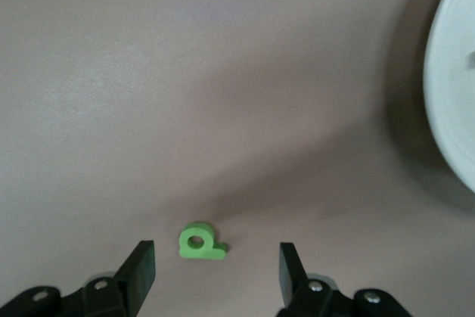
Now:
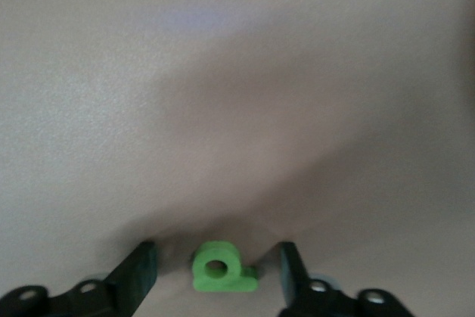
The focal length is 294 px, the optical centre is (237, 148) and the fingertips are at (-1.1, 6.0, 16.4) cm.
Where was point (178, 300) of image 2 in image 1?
[168, 263]
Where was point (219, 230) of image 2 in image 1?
[199, 214]
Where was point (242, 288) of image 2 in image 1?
[214, 257]
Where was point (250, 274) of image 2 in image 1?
[220, 247]
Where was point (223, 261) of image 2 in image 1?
[201, 237]
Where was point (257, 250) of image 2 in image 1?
[227, 228]
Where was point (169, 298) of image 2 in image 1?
[162, 262]
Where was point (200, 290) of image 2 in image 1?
[184, 257]
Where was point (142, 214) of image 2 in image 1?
[143, 201]
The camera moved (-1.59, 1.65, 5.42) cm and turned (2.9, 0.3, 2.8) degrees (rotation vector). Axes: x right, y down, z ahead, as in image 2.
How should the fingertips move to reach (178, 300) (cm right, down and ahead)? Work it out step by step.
Same point in image 1: (168, 263)
Lens distortion: small
Corrected for the turn = (168, 263) rotated by (-2.9, -0.3, -2.8) degrees = (171, 284)
Disparity in y = 284 - 300 = -16 px
Pixels from centre = 284 - 148 = 136 px
Depth = (focal length * move down - pixels from centre * move ahead) / disparity = (294 * 1.65 - 136 * 5.42) / (-16) = (485.1 - 737.12) / (-16) = -252.02 / (-16) = 15.8 cm
Right of the camera = (x - centre x) * depth / focal length = (178 - 237) * 15.8 / 294 = -3.2 cm
Down from the camera = (y - centre y) * depth / focal length = (300 - 148) * 15.8 / 294 = 8.2 cm
From the fingertips = (right, down, depth) - fingertips = (-3.2, 8.2, 15.8) - (-1.1, 6.0, 16.4) = (-2.1, 2.2, -0.6) cm
Is that point where the fingertips would close? no
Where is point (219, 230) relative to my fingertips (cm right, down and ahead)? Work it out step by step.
Same point in image 1: (199, 214)
Lens distortion: small
Corrected for the turn = (199, 214) rotated by (-2.9, -0.3, -2.8) degrees = (201, 232)
Disparity in x = 201 - 219 = -18 px
Pixels from centre = 201 - 237 = -36 px
Depth = (focal length * move right - pixels from centre * move ahead) / disparity = (294 * (-1.59) - (-36) * 5.42) / (-18) = (-467.46 - (-195.12)) / (-18) = -272.34 / (-18) = 15.1 cm
Right of the camera = (x - centre x) * depth / focal length = (219 - 237) * 15.1 / 294 = -0.9 cm
Down from the camera = (y - centre y) * depth / focal length = (230 - 148) * 15.1 / 294 = 4.2 cm
From the fingertips = (right, down, depth) - fingertips = (-0.9, 4.2, 15.1) - (-1.1, 6.0, 16.4) = (0.2, -1.8, -1.3) cm
Is that point where the fingertips would close? no
